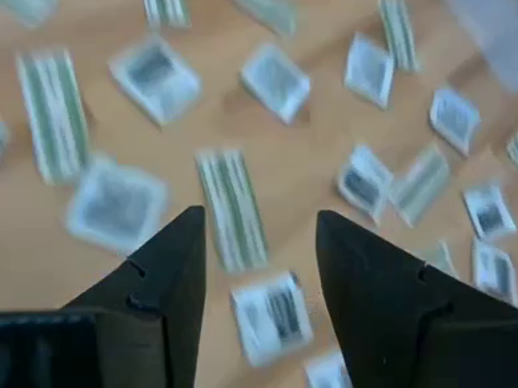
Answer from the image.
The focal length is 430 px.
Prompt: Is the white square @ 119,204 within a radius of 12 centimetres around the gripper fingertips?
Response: no

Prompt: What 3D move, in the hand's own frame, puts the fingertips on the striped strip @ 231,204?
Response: left: 0.8 centimetres, then down: 7.9 centimetres, then forward: 16.7 centimetres

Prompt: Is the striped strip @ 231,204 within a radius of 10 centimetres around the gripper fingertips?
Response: no

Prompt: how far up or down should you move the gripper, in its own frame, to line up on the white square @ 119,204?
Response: down: 6.8 centimetres

